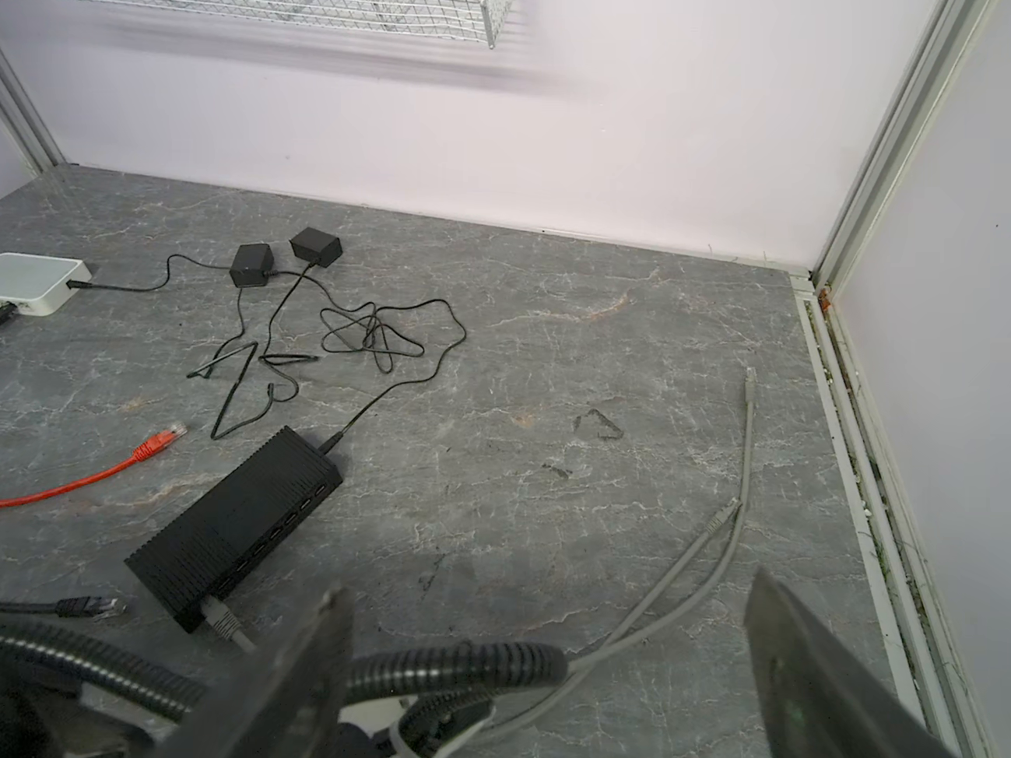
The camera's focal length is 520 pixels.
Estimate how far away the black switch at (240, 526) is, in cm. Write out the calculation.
Real size ~ 7.1 cm
Edge pixels: (208, 491), (267, 556)
Size in pixels = sqrt((267 - 208)**2 + (556 - 491)**2) = 88 px
Distance = focal length * real size / size in pixels = 520 * 7.1 / 88 = 42.0 cm
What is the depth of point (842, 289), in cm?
71.2
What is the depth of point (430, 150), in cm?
73.1
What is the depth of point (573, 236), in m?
0.741
